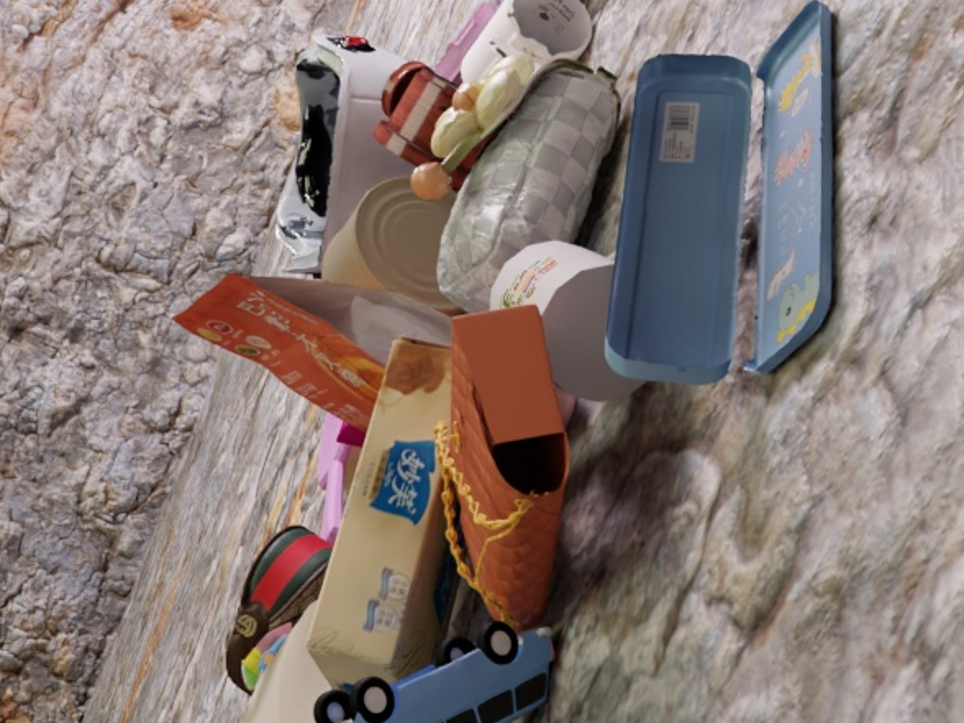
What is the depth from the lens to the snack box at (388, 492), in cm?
95.4
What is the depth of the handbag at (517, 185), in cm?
102.9
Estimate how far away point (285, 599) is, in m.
1.188
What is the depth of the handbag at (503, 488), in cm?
80.1
